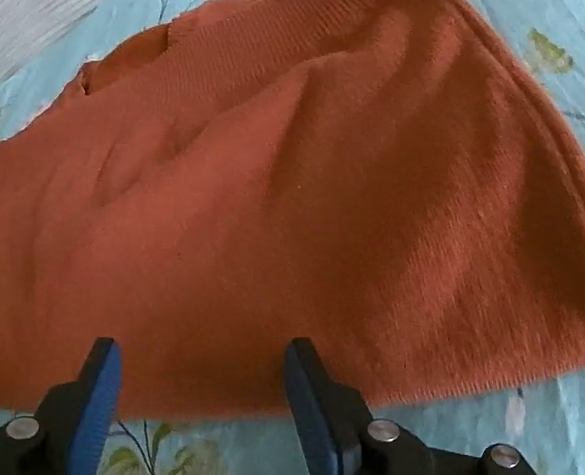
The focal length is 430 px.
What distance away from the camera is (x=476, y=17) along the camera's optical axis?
0.491ft

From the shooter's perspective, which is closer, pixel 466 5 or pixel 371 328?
pixel 371 328

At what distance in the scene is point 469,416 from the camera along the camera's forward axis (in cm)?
10.6

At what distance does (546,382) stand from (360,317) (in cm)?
6.0

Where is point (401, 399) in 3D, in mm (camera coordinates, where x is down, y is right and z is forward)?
(45, 32, 113)

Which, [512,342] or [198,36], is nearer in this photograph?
[512,342]

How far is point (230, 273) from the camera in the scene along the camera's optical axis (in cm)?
16.4

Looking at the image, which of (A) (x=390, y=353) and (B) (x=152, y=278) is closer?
(A) (x=390, y=353)

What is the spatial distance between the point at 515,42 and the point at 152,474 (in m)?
0.250

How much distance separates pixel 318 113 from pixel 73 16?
456mm

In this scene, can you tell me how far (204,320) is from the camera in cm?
15.8

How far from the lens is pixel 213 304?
160 mm

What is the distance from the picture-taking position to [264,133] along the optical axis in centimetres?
19.0

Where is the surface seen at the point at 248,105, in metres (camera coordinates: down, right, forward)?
(-0.064, -0.020, 0.201)

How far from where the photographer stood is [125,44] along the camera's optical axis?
313 millimetres

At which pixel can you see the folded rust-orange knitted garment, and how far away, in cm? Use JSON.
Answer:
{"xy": [276, 170], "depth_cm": 17.9}

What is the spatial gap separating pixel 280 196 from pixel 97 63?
284 mm

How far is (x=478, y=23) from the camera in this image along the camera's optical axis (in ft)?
0.485
